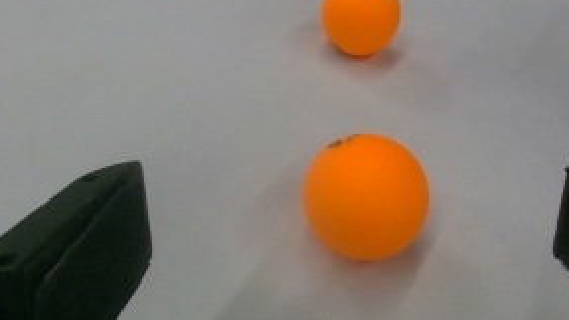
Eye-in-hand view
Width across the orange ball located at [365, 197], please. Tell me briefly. The real width of the orange ball located at [365, 197] is roughly 3.7 cm.
